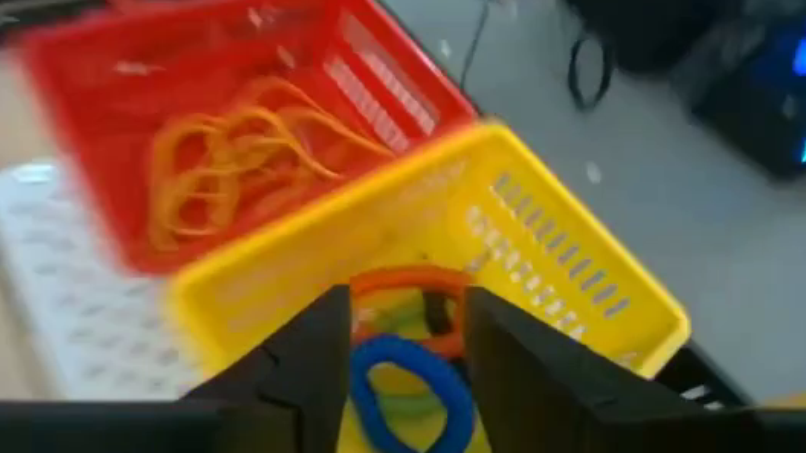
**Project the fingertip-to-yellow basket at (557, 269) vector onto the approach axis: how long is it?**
99 millimeters.

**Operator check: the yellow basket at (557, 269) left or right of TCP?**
Right.

